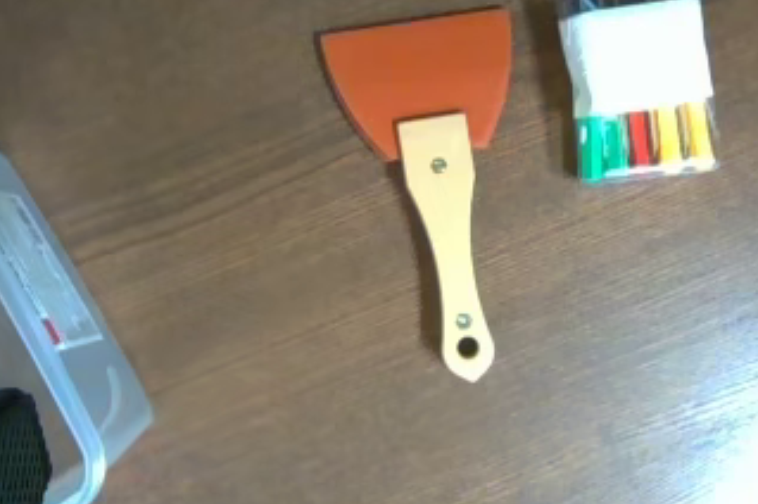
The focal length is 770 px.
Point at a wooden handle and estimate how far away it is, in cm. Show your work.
Position in the image: (436, 136)
Edges: (431, 117), (468, 378)
Size in pixels = sqrt((468 - 431)^2 + (378 - 117)^2) = 264 px
Physical size ≈ 12.8 cm
Depth = focal length * physical size / size in pixels = 770 * 12.8 / 264 = 37.3 cm
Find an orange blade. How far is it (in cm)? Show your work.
Position in the image: (419, 67)
Edges: (340, 99), (506, 74)
Size in pixels = sqrt((506 - 340)^2 + (99 - 74)^2) = 168 px
Physical size ≈ 8.6 cm
Depth = focal length * physical size / size in pixels = 770 * 8.6 / 168 = 39.4 cm
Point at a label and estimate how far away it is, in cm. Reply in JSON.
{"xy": [55, 295], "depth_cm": 36.0}
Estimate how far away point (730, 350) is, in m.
0.386
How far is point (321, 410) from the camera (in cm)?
38.3
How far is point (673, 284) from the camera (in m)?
0.389
